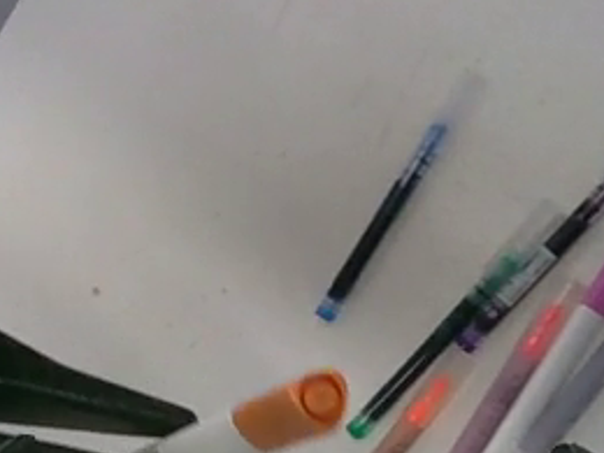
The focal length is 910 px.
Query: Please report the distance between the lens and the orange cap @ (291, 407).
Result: About 17.8 centimetres from the camera.
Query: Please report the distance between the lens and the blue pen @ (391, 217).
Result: About 45.5 centimetres from the camera.
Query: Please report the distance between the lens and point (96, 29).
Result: About 65.7 centimetres from the camera.
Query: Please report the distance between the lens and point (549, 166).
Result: About 41.7 centimetres from the camera.
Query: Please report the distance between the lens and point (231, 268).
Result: About 51.2 centimetres from the camera.
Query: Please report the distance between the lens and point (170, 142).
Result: About 57.4 centimetres from the camera.
